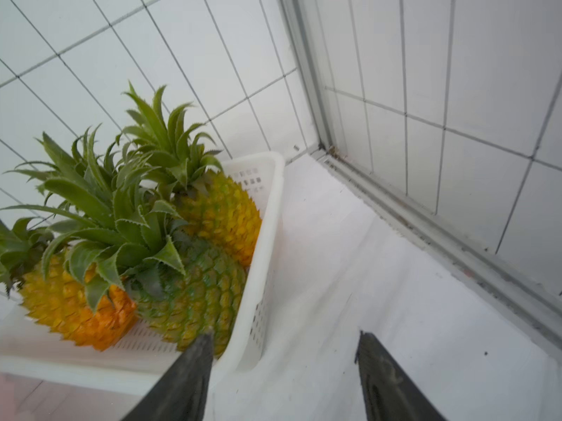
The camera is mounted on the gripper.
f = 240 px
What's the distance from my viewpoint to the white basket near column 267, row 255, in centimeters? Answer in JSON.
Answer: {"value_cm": 22.0}
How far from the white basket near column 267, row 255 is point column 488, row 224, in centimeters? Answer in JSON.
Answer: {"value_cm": 24.8}
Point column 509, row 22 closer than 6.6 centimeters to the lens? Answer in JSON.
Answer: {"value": false}
